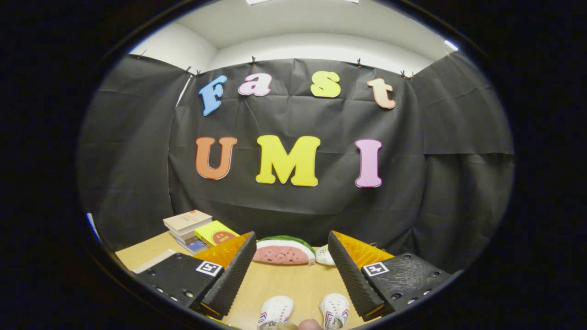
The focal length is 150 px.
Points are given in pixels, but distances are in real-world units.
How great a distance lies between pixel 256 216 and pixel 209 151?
58.0cm

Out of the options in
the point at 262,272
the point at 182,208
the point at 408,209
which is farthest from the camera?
the point at 182,208

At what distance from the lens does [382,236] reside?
73.7 cm

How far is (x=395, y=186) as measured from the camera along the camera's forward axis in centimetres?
75.0

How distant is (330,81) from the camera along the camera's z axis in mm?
813

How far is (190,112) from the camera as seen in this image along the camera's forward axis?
2.943 ft

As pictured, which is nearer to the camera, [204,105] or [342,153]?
[342,153]

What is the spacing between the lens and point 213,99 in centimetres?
89.1

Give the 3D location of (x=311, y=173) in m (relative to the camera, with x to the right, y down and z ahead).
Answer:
(0.073, 0.038, 0.804)

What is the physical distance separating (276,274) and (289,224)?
1.238 feet

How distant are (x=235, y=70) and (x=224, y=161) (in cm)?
87.6

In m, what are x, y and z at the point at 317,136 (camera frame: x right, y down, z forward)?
(0.109, -0.200, 0.813)

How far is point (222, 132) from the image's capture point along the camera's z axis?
0.878 m

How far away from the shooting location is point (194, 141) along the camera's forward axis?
89.7 centimetres

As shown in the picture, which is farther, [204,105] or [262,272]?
[204,105]

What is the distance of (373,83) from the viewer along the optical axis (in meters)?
0.786

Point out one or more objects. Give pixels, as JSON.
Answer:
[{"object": "worktop", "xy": [284, 282]}]

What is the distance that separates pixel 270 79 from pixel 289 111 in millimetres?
350
